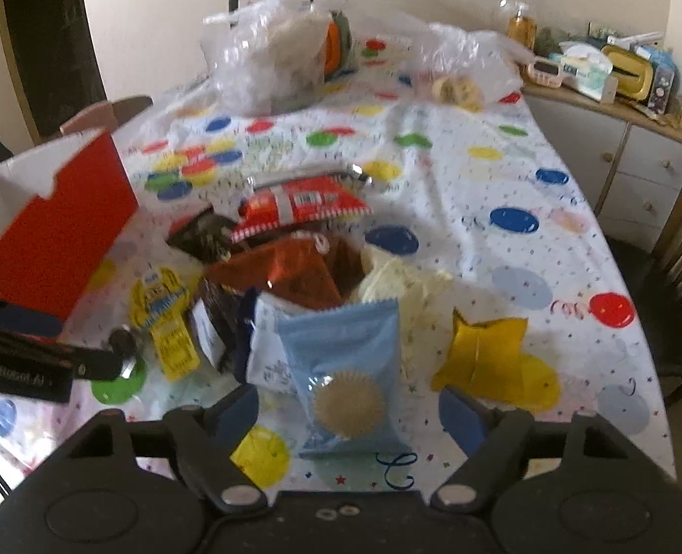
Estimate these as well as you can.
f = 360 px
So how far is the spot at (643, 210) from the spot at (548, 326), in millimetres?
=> 819
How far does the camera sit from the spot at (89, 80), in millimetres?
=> 2216
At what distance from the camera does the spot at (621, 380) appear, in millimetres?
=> 198
